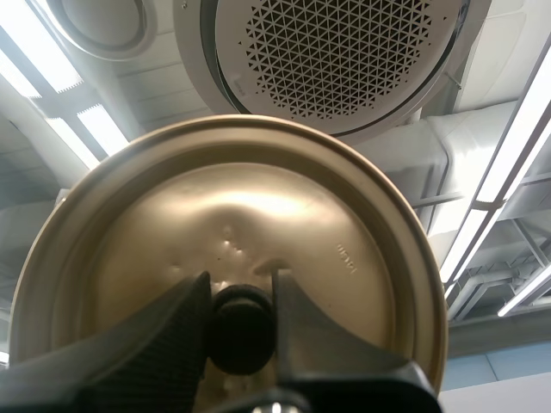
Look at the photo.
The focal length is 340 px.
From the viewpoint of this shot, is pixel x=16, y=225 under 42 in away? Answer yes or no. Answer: No
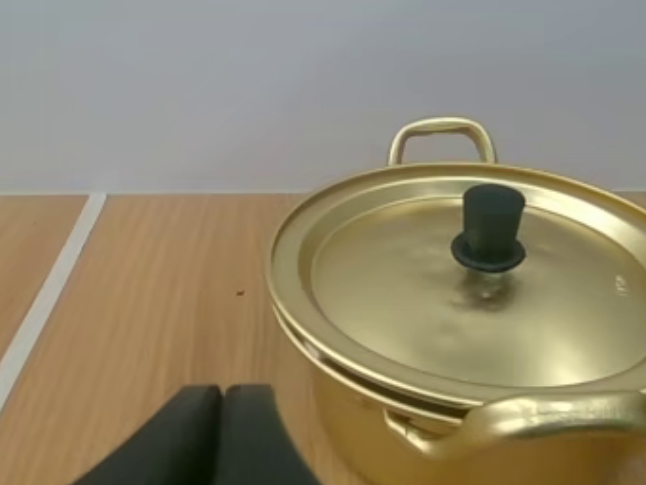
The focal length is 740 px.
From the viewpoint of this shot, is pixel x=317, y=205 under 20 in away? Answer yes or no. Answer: Yes
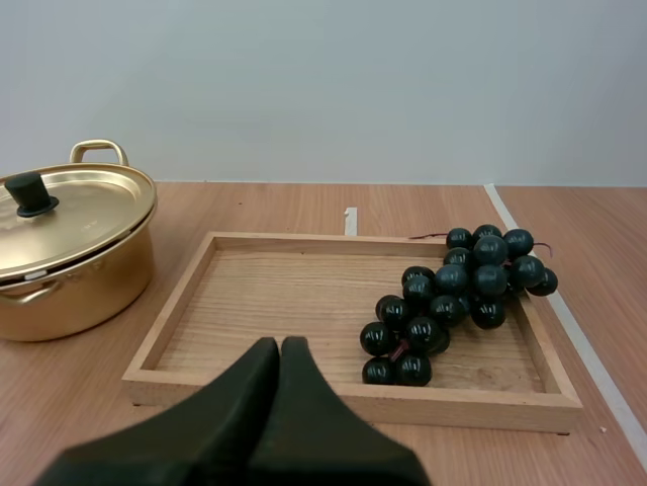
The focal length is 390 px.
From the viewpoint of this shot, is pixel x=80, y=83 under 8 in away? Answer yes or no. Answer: No
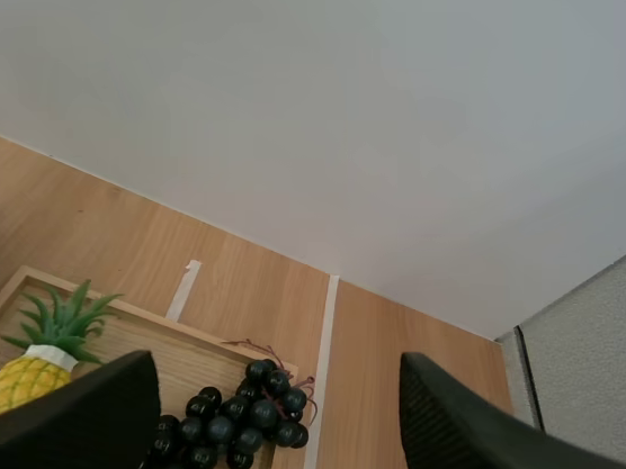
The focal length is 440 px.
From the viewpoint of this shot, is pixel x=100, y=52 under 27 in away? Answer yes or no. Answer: Yes
